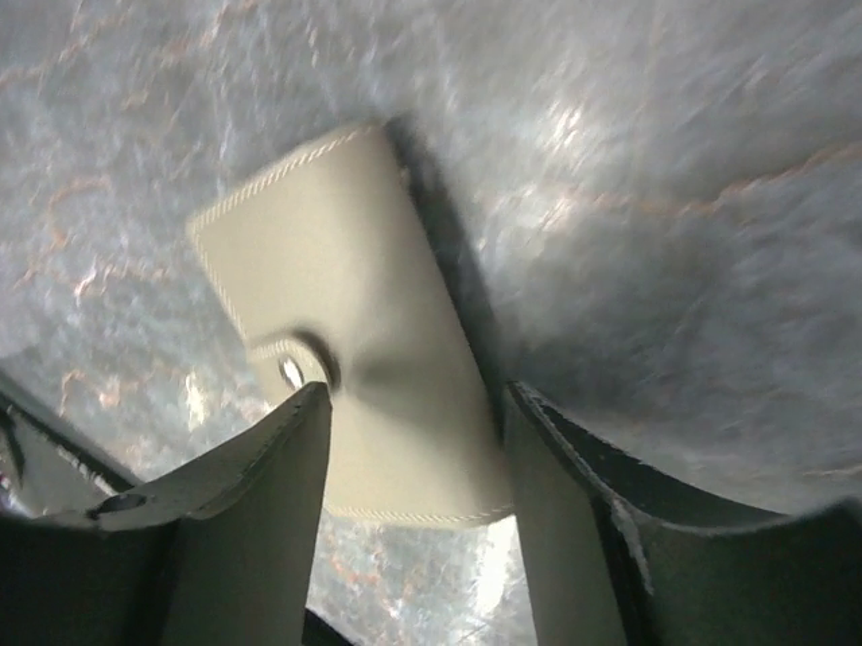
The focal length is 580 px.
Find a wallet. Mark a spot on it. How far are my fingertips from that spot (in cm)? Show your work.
Where the fingertips would meet: pixel (418, 392), depth: about 14.9 cm
Wallet: pixel (354, 310), depth: about 14.4 cm
Forward = object depth - fingertip depth = 14.4 - 14.9 = -0.5 cm
Right of the fingertips: about -1.6 cm
Down from the fingertips: about -2.1 cm
Distance = sqrt(forward^2 + right^2 + down^2) = sqrt((-0.5)^2 + (-1.6)^2 + (-2.1)^2) = 2.7 cm
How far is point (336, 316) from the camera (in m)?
0.149
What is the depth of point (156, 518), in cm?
6.1
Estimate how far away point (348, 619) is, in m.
0.248
